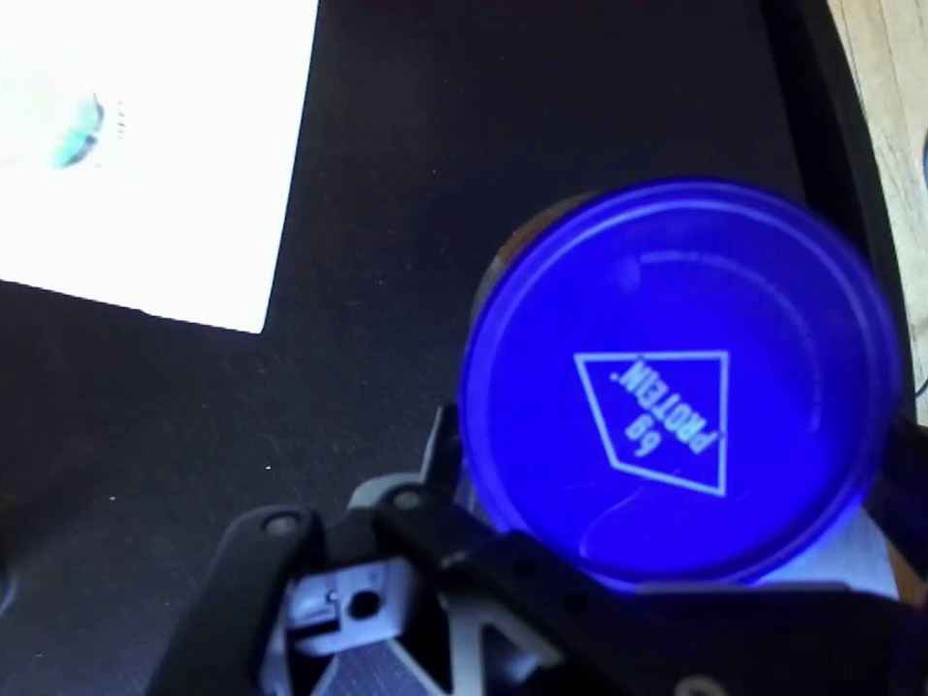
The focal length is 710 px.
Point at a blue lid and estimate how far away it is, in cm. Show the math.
Pixel: (679, 392)
Edge pixels: (460, 390), (899, 373)
Size in pixels = √((899 − 460)² + (390 − 373)²) = 439 px
Real size ≈ 8.7 cm
Depth = focal length × real size ÷ size in pixels = 710 × 8.7 ÷ 439 = 14.1 cm
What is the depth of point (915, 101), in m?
1.21
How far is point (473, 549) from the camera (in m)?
0.10
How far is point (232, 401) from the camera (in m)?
0.34
